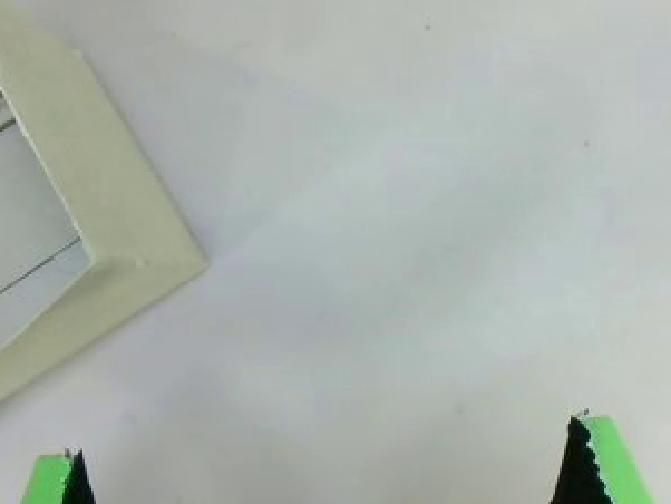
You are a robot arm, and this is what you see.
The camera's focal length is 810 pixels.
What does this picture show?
A mostly empty, smooth white surface with the corner of a beige-framed object at the left and two green and black gripper fingertips at the bottom edge.
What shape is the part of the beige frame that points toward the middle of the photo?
A pointed, roughly right-angled corner
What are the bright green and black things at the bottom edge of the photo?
The gripper's fingertips
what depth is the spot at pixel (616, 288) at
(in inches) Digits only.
9.1
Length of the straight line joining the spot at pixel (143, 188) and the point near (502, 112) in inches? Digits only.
4.2
